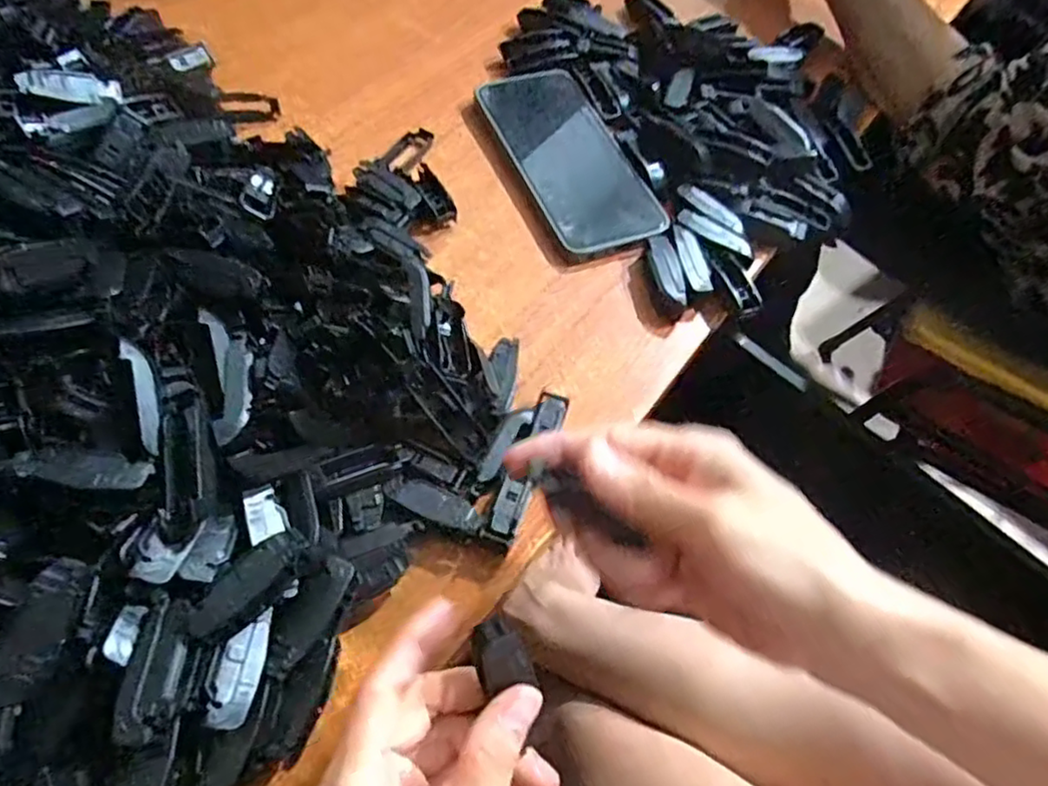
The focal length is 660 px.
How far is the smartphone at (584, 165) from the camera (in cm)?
45.1
